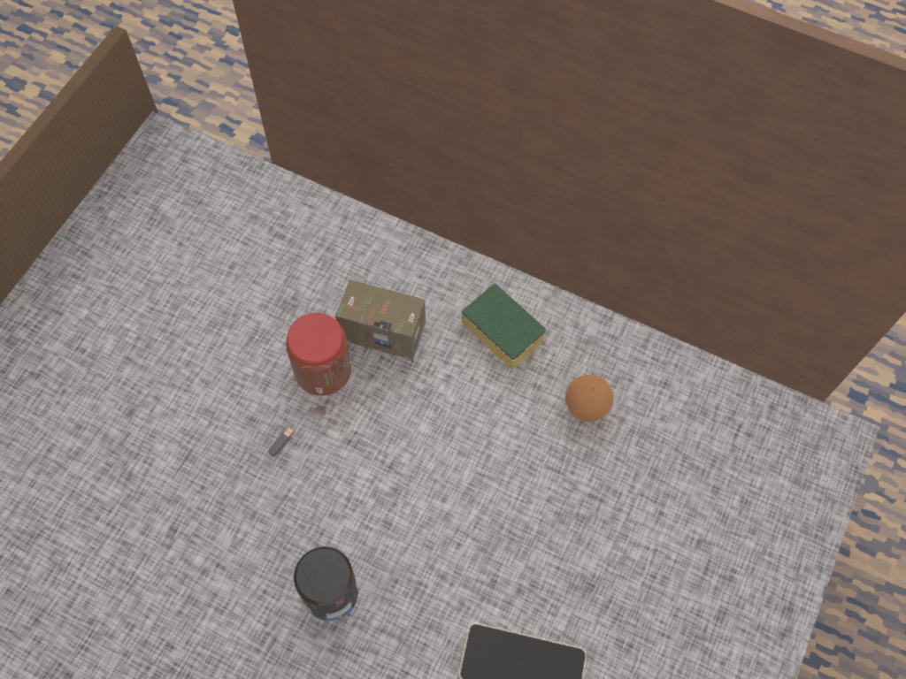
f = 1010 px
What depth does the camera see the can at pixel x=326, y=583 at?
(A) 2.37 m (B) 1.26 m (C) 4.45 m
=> B
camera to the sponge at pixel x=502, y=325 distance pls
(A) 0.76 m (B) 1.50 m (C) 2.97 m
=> B
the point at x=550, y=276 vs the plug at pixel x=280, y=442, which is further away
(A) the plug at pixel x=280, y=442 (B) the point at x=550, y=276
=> B
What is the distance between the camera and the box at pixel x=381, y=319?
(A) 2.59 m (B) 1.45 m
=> B
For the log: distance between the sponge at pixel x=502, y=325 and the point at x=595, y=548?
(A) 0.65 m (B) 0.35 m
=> B
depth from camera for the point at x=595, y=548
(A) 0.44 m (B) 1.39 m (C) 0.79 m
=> B
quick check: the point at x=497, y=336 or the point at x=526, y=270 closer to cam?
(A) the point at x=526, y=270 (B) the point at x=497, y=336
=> B
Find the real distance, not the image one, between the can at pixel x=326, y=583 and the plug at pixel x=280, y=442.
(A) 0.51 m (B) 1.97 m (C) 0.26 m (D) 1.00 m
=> C
